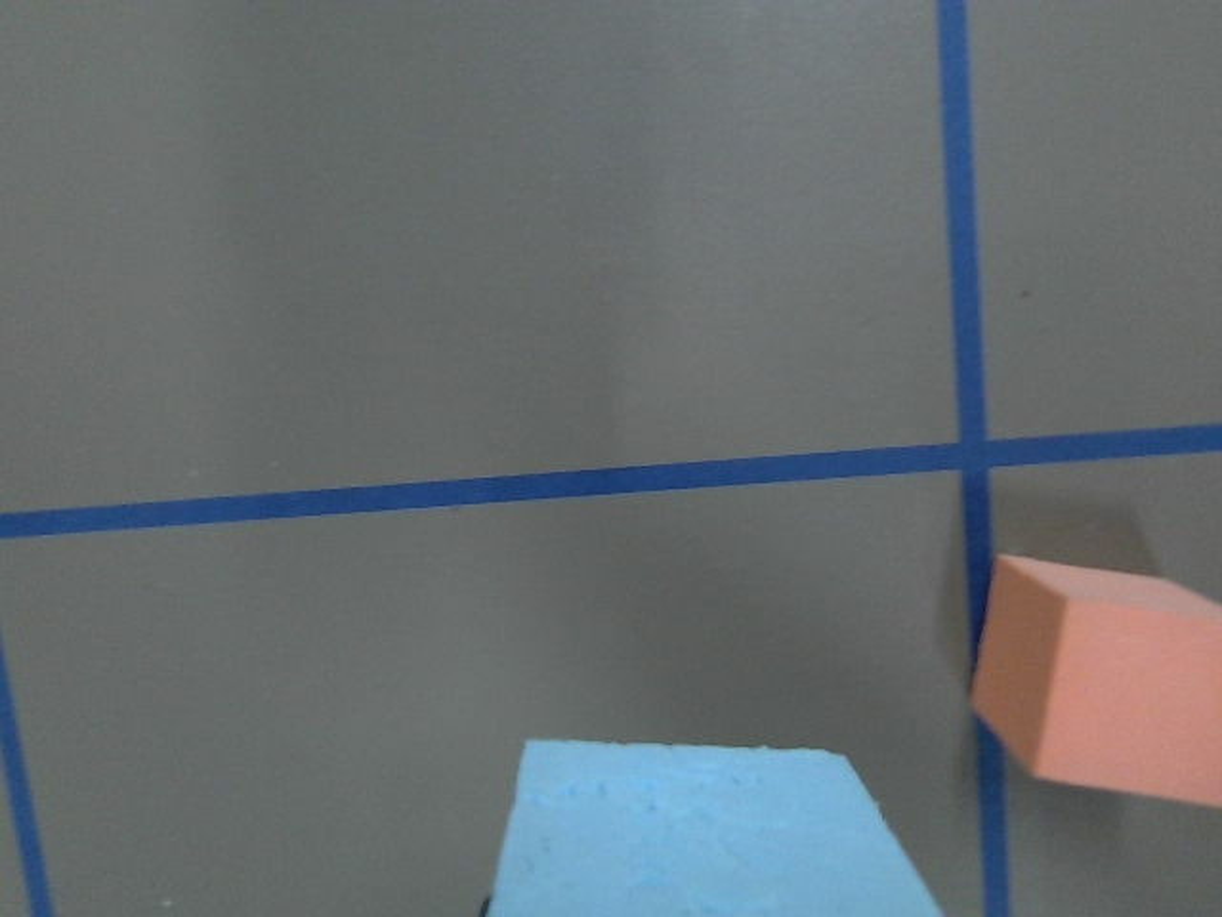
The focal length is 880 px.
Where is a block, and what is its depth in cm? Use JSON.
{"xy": [621, 830], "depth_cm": 10.7}
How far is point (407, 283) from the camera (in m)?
0.327
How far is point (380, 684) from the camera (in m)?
0.348
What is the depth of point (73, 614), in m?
0.353
